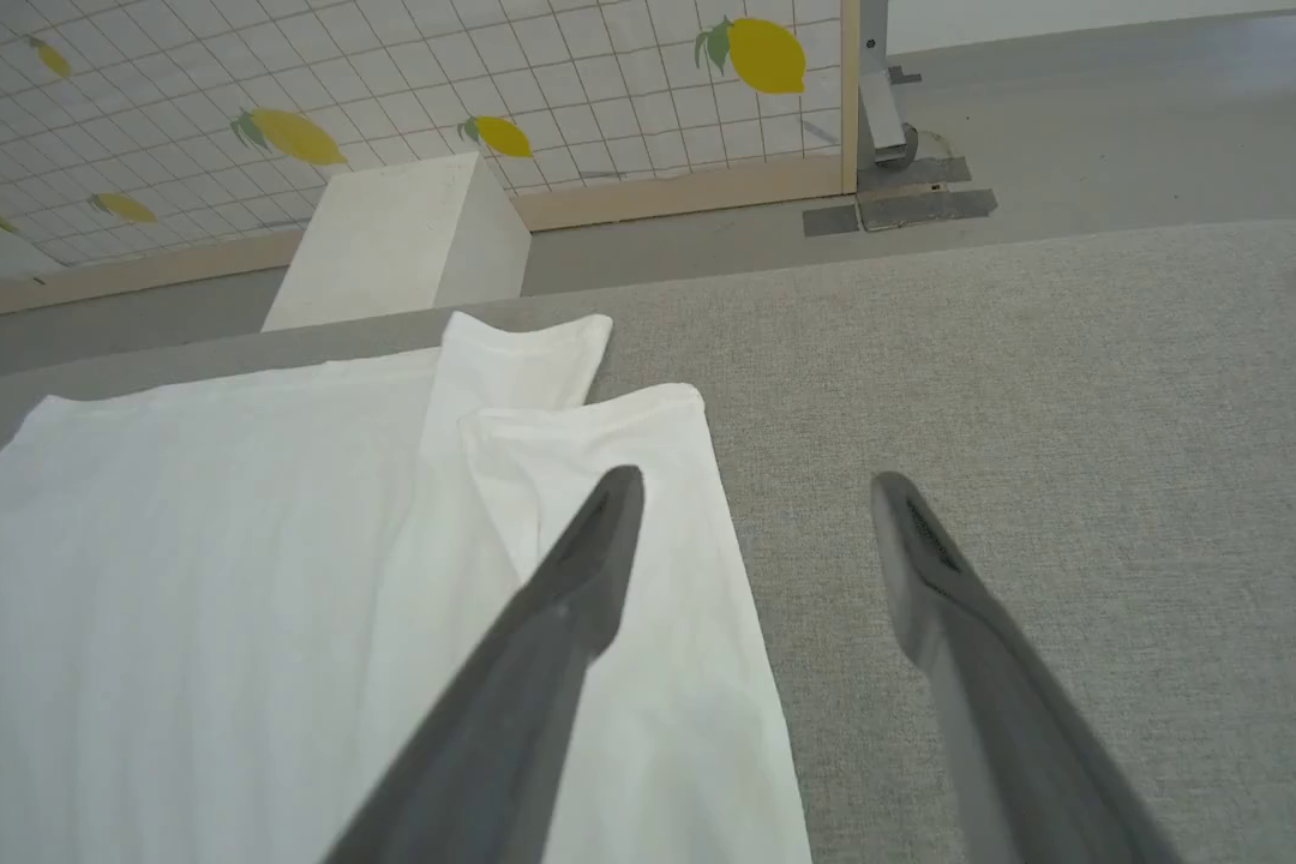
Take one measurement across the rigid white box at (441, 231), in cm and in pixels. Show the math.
Physical size ≈ 27.2 cm
Edge pixels: (296, 252), (520, 220)
Apparent size = √((520 - 296)² + (252 - 220)²) = 226 px
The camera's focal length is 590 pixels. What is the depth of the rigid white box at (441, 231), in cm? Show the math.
Distance from the camera = focal length × physical size / apparent size = 590 × 27.2 / 226 = 71.0 cm
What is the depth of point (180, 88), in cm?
65.1
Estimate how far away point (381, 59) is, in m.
0.63
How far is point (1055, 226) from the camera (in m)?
0.71
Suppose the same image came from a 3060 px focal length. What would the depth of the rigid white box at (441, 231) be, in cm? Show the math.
Distance from the camera = focal length × physical size / apparent size = 3060 × 27.2 / 226 = 368.3 cm
